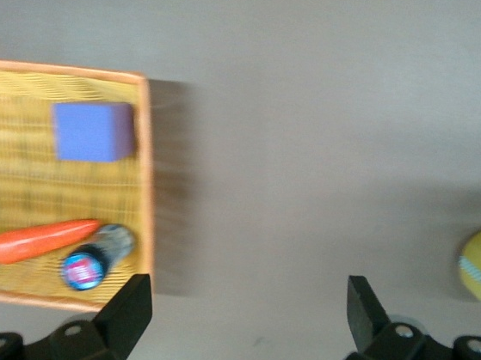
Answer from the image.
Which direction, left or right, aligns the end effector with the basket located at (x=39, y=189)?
left
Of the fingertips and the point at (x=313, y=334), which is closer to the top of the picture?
the fingertips
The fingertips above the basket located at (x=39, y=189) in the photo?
no
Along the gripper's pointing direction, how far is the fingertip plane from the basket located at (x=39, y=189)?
26.7 centimeters
